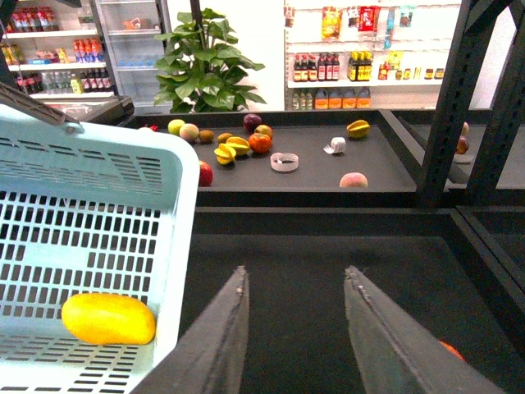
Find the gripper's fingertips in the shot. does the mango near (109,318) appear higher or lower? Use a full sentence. The mango near (109,318) is lower in the shot.
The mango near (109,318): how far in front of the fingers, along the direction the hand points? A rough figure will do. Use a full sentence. The forward distance from the fingertips along the tool axis to the mango near (109,318) is 22 centimetres.
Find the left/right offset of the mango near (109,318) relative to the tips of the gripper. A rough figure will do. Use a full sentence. The lateral move that lines the hand up with the mango near (109,318) is 21 centimetres to the left.
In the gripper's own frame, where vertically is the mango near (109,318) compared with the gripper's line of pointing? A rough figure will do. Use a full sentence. The gripper's vertical error to the mango near (109,318), expressed in its own frame, is 28 centimetres down.
